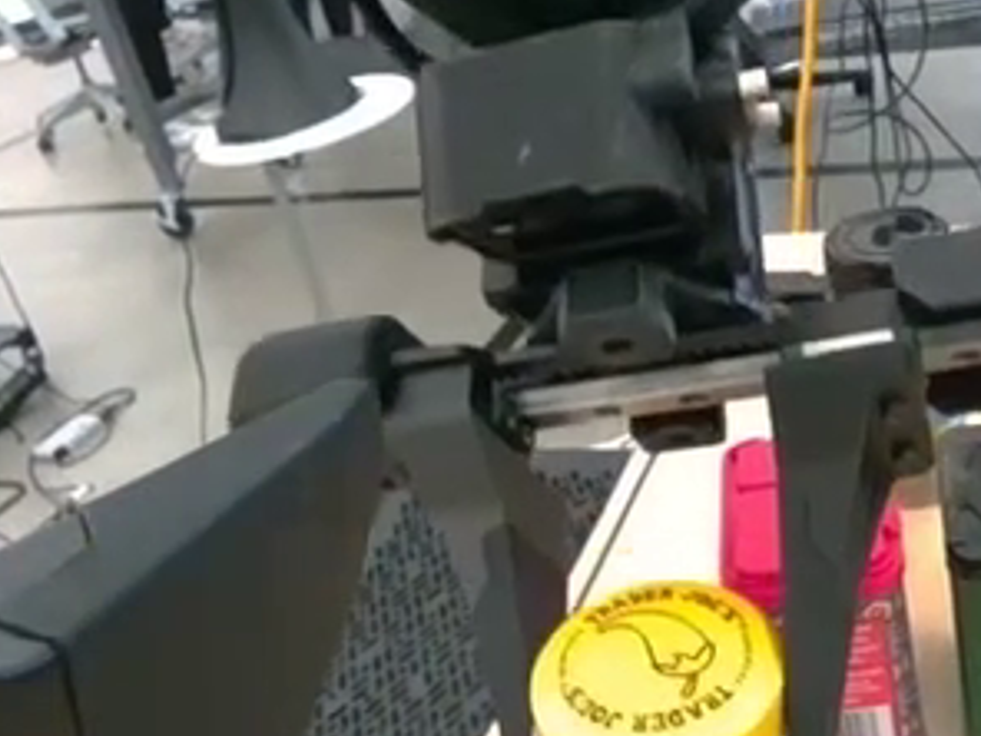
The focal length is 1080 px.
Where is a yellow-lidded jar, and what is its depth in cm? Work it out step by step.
Location: (657, 664)
Edge pixels: (531, 701), (780, 701)
Apparent size = 780 - 531 = 249 px
True size ~ 4.7 cm
Distance = focal length * true size / apparent size = 1080 * 4.7 / 249 = 20.4 cm
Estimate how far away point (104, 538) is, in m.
0.069
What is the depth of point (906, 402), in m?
0.216
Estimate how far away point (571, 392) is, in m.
0.247
